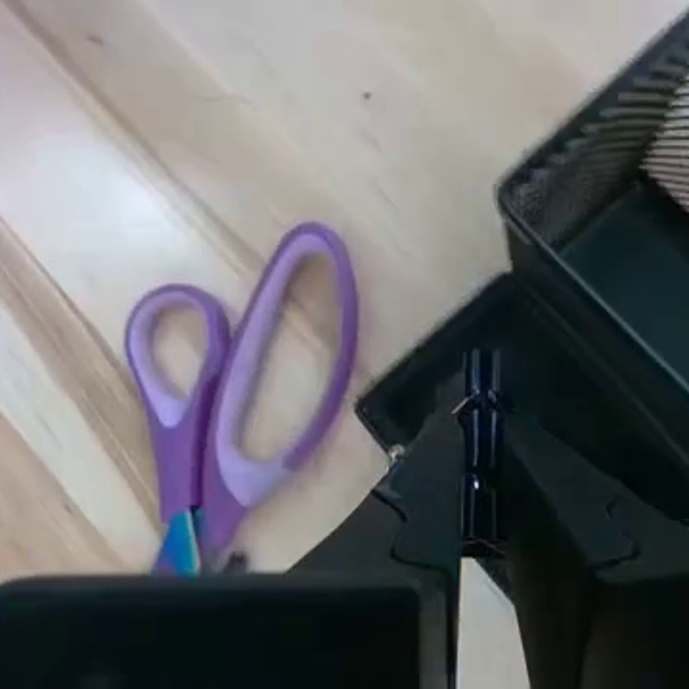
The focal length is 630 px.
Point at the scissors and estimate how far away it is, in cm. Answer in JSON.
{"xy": [215, 485], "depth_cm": 18.8}
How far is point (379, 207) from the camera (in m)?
0.198
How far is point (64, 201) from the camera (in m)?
0.215
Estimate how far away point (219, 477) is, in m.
0.188
